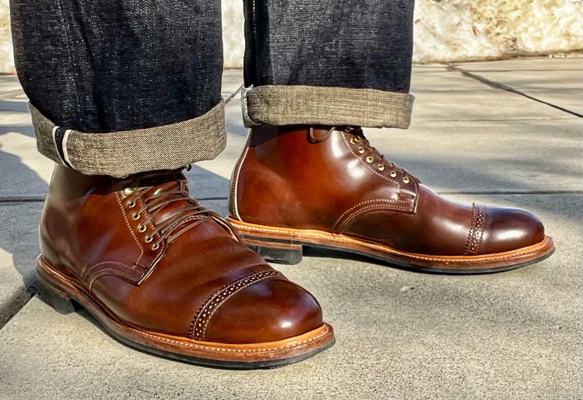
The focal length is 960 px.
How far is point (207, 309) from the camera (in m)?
0.751
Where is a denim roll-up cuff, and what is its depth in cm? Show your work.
Location: (132, 145)
Edges: (40, 149), (225, 140)
Size in the image = sqrt((225 - 40)**2 + (149 - 140)**2) = 185 px
Real size ~ 15.0 cm
Depth = focal length * real size / size in the image = 960 * 15.0 / 185 = 77.8 cm
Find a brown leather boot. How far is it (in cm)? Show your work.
Location: (367, 207)
Edges: (233, 174), (548, 254)
Size in the image = sqrt((548 - 233)**2 + (254 - 174)**2) = 325 px
Real size ~ 31.1 cm
Depth = focal length * real size / size in the image = 960 * 31.1 / 325 = 91.9 cm
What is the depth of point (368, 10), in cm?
89.7
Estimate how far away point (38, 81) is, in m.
0.759
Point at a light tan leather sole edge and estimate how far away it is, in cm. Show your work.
Location: (446, 263)
Edges: (230, 222), (549, 254)
Size in the image = sqrt((549 - 230)**2 + (254 - 222)**2) = 321 px
Real size ~ 31.2 cm
Depth = focal length * real size / size in the image = 960 * 31.2 / 321 = 93.3 cm
